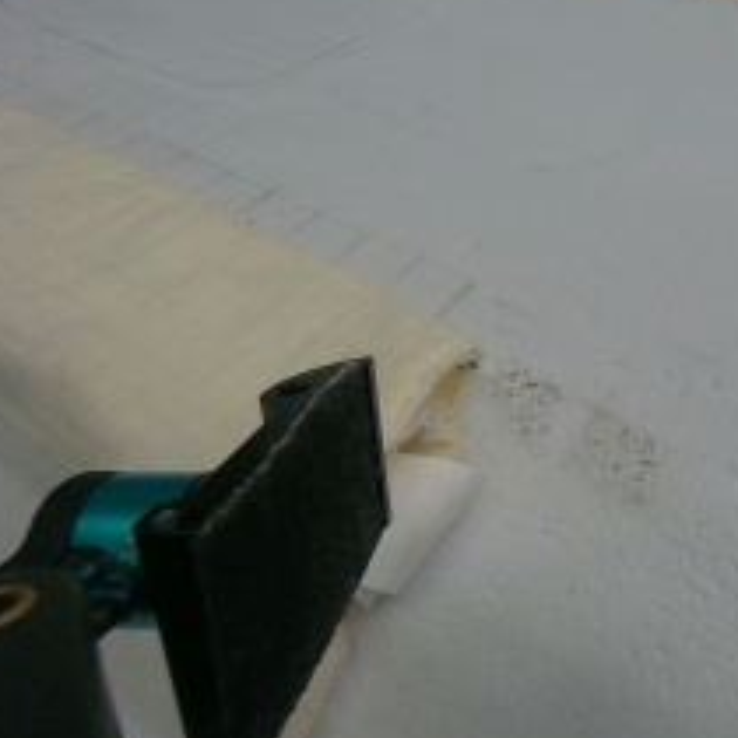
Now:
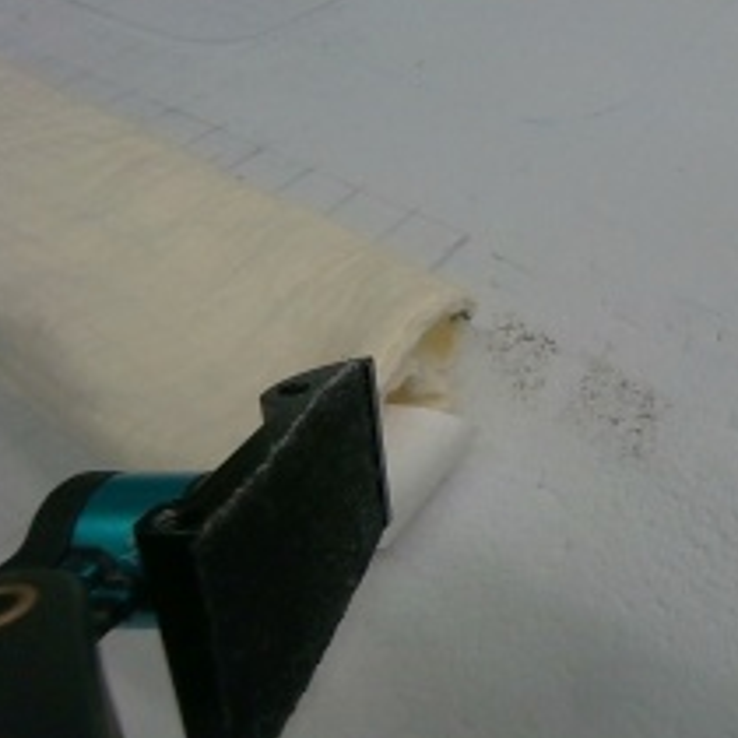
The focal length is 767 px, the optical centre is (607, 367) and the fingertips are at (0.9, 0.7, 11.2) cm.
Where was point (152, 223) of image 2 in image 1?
[171, 272]
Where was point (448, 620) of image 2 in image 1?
[456, 665]
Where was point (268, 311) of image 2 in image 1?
[284, 361]
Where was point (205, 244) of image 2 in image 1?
[222, 293]
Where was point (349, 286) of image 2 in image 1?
[362, 337]
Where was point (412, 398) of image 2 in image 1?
[423, 447]
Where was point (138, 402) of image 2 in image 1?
[163, 453]
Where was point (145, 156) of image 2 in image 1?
[161, 203]
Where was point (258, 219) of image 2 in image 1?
[271, 268]
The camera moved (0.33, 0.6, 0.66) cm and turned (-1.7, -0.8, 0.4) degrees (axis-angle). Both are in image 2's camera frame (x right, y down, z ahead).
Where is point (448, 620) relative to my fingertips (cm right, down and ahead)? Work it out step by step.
Match in image 1: (456, 665)
Lens distortion: small
Without the rotation = (456, 665) rotated by (1.7, 0.8, -0.4) degrees = (471, 639)
Parallax in x = 471 - 448 = 23 px
Pixels from centre = 471 - 607 = -136 px
Depth = (focal length × move right - pixels from centre × move ahead) / parallax = (767 × 0.33 - (-136) × 0.66) / 23 = (253.11 - (-89.76)) / 23 = 342.87 / 23 = 14.9 cm
Right of the camera = (x - centre x) × depth / focal length = (448 - 607) × 14.9 / 767 = -3.1 cm
Down from the camera = (y - centre y) × depth / focal length = (620 - 367) × 14.9 / 767 = 4.9 cm
Offset = (right, down, depth) - fingertips = (-3.1, 4.9, 14.9) - (0.9, 0.7, 11.2) = (-4.0, 4.2, 3.7) cm
Between the fingers? no
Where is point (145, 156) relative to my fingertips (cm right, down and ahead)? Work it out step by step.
Match in image 1: (161, 203)
Lens distortion: small
Without the rotation = (161, 203) rotated by (1.7, 0.8, -0.4) degrees = (171, 184)
Parallax in y = 184 - 156 = 28 px
Pixels from centre = 184 - 367 = -183 px
Depth = (focal length × move down - pixels from centre × move ahead) / parallax = (767 × 0.6 - (-183) × 0.66) / 28 = (460.2 - (-120.78)) / 28 = 580.98 / 28 = 20.7 cm
Right of the camera = (x - centre x) × depth / focal length = (145 - 607) × 20.7 / 767 = -12.5 cm
Down from the camera = (y - centre y) × depth / focal length = (156 - 367) × 20.7 / 767 = -5.7 cm
Offset = (right, down, depth) - fingertips = (-12.5, -5.7, 20.7) - (0.9, 0.7, 11.2) = (-13.4, -6.4, 9.5) cm
Between the fingers? no
